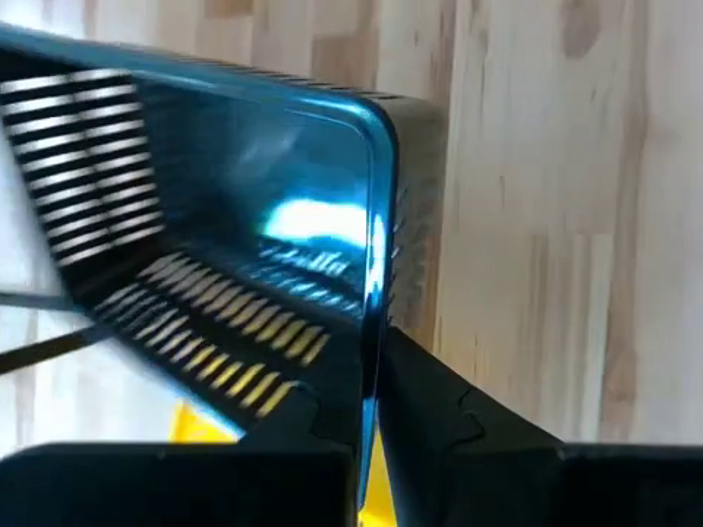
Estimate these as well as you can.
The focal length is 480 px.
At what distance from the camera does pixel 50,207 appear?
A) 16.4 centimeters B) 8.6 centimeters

A

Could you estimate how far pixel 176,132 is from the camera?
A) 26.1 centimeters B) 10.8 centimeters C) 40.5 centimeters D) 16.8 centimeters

D

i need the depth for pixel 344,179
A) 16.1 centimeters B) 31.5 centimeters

A

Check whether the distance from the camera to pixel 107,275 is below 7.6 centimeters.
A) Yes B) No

B

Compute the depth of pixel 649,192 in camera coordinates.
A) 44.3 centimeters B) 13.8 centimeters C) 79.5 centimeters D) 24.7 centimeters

D

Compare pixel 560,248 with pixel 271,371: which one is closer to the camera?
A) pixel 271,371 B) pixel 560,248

A

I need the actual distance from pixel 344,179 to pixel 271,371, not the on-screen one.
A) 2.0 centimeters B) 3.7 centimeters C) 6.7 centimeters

C

